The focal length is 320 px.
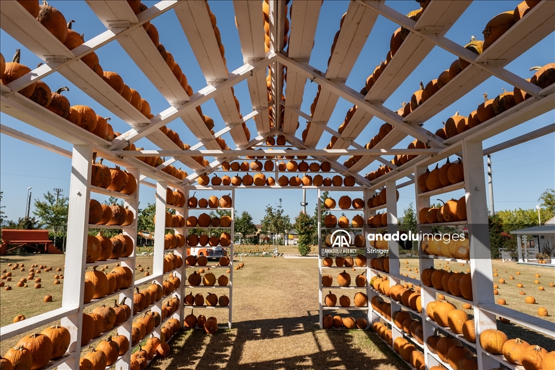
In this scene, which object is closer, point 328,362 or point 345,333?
point 328,362

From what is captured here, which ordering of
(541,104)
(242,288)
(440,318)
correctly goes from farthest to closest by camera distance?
1. (242,288)
2. (440,318)
3. (541,104)

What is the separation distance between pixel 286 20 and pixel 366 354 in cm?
566

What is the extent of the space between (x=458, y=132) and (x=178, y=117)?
369 centimetres

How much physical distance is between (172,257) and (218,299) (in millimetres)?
1656

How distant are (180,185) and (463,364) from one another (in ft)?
20.4

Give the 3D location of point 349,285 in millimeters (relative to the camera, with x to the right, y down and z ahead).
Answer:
(1724, 2421, 7680)

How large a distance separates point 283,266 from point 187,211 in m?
11.3

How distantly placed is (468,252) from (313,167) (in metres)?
4.38

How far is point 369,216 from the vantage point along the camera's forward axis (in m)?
7.96

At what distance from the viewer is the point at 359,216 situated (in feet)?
25.9

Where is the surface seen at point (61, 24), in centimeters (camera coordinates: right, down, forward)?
(-176, -131, 261)

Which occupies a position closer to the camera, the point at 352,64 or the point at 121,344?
the point at 352,64

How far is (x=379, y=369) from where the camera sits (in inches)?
203

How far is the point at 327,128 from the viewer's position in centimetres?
593

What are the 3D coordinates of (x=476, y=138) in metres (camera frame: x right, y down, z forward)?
(2.31, -0.53, 3.71)

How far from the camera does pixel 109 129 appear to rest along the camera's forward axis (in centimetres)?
423

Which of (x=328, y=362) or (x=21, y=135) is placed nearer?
(x=21, y=135)

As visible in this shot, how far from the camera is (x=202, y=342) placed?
6531mm

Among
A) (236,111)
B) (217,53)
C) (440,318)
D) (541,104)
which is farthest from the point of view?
(236,111)

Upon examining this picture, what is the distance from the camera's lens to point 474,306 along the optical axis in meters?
3.54

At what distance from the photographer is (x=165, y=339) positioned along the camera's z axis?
6.39 m

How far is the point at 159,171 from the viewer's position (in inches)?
244
